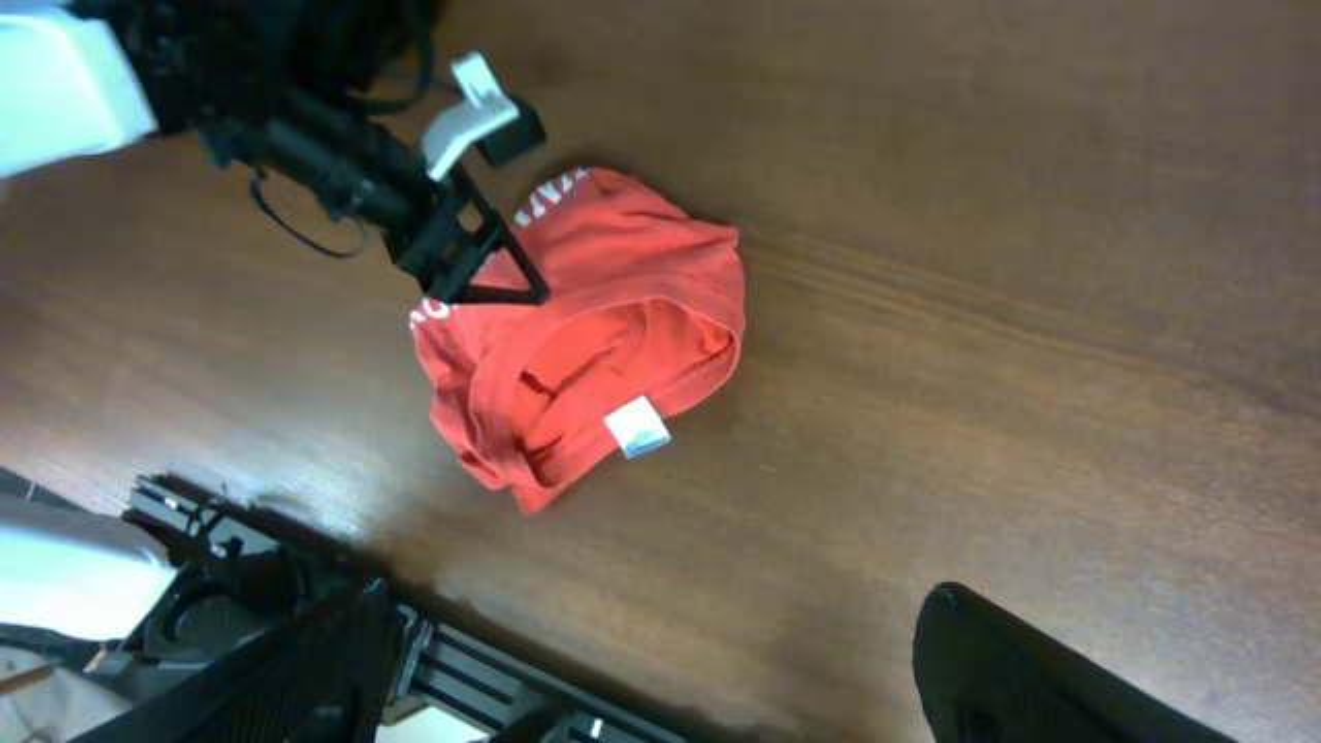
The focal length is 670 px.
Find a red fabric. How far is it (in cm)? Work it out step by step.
Location: (634, 331)
Endpoints: (433, 419), (721, 225)
Apparent size = √((721 − 433)² + (419 − 225)²) = 347 px
True size ≈ 26.2 cm
Depth = focal length × true size ÷ apparent size = 670 × 26.2 ÷ 347 = 50.6 cm
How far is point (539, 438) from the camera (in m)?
0.495
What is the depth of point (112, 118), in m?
0.285
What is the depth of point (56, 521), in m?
0.360
